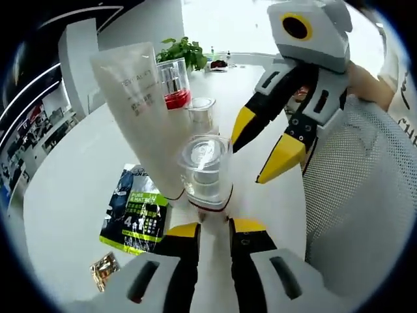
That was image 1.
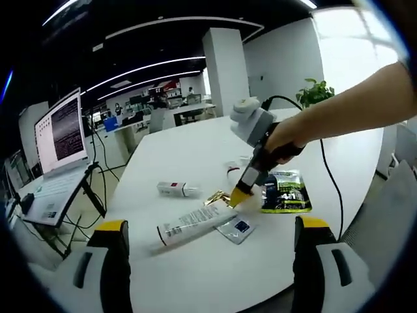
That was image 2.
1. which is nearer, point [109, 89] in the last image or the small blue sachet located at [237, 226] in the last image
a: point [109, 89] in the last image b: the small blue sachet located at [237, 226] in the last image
b
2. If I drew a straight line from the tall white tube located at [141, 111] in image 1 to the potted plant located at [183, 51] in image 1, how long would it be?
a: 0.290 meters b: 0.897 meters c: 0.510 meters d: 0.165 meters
b
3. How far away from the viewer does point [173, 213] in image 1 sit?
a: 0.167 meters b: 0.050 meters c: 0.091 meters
a
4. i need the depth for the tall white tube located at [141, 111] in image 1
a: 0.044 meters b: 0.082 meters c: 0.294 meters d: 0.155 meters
b
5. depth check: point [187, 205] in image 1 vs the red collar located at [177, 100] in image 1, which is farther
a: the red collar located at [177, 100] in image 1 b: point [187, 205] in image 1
b
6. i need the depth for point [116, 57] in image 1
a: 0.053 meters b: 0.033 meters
a
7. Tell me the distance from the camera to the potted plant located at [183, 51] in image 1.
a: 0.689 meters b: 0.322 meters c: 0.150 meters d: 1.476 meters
a
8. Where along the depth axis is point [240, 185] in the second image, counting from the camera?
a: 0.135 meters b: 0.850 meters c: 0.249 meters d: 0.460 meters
c
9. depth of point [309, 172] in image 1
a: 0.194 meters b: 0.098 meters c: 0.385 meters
a
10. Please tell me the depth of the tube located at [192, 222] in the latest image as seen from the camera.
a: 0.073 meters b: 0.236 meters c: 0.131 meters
b
